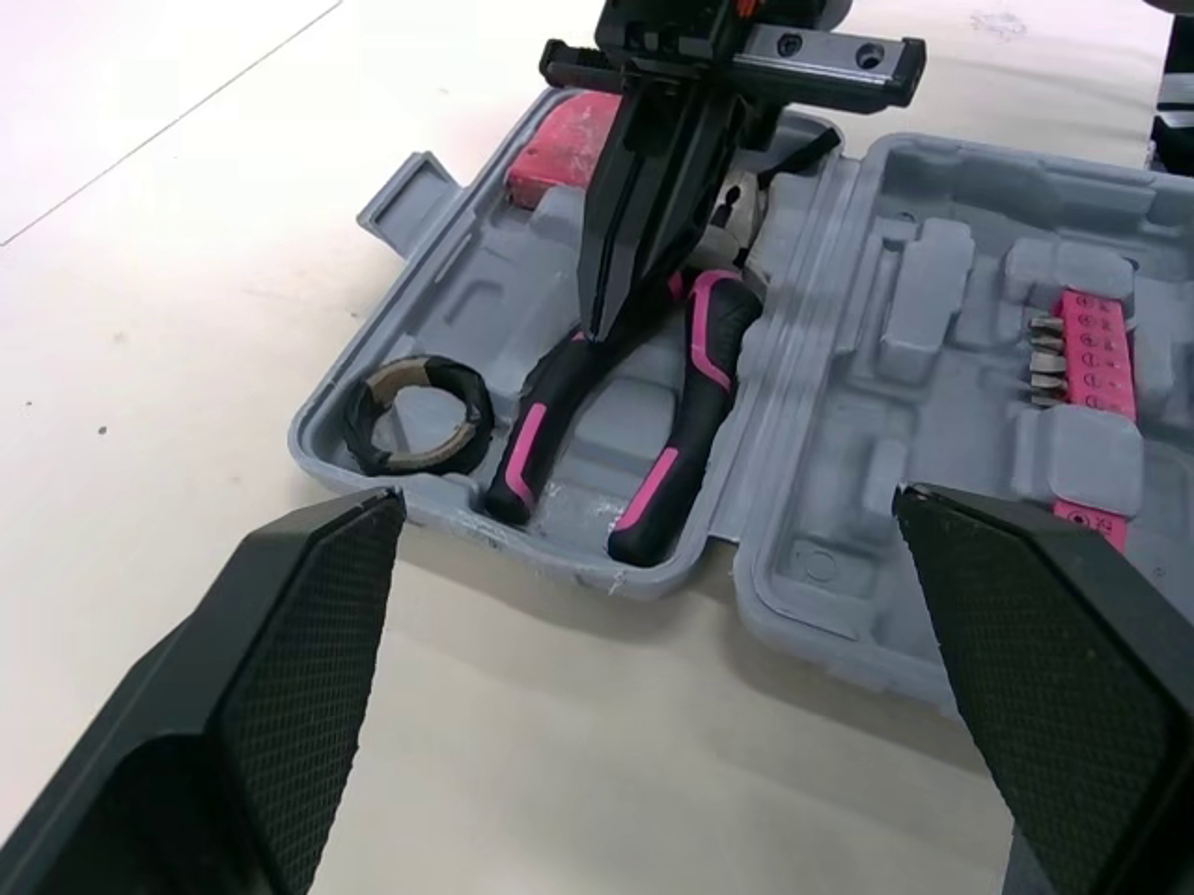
Kindly provide the distance between the pliers at (722, 308) and the tape roll at (370, 399). Roughly is fine. Say it as you would aloud.
eleven centimetres

For a two-finger grasp, how wide is the tape roll at (370, 399)? Roughly is fine. Say it as you would aloud.
four centimetres

What is the distance between the camera and the tape roll at (370, 399)? Roughly is fine. Say it as you would aloud.
twenty-two centimetres

